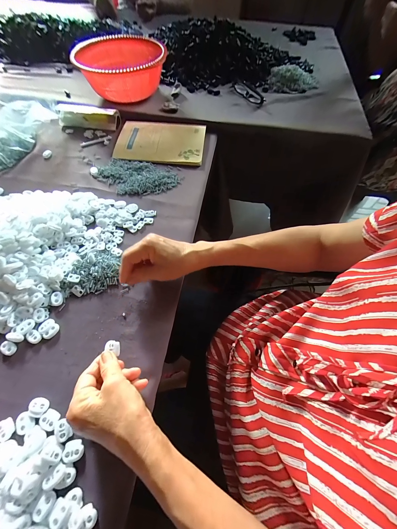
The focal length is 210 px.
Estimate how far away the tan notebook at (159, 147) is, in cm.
51.0
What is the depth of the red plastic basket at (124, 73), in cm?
57.5
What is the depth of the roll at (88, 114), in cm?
54.3
